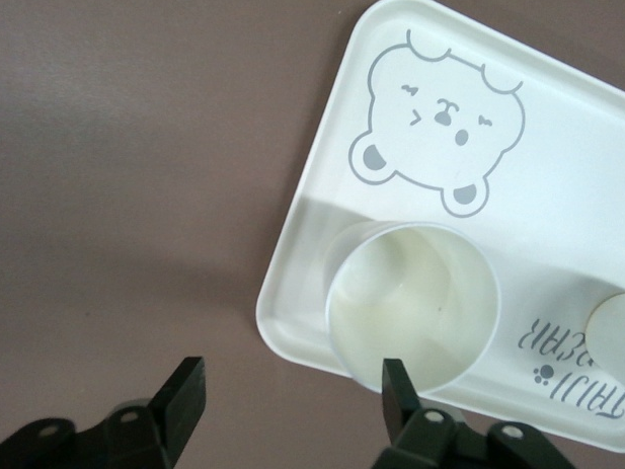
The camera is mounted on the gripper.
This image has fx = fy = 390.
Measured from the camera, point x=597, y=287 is 10.3 inches away.
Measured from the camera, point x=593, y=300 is 10.4 inches away.
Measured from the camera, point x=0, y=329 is 9.1 inches away.
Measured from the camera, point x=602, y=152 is 9.8 inches away.
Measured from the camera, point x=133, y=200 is 8.9 inches away.
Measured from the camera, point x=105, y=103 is 8.6 inches away.
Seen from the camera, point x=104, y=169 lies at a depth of 8.8 inches.
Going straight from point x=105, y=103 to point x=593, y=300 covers 13.1 inches.
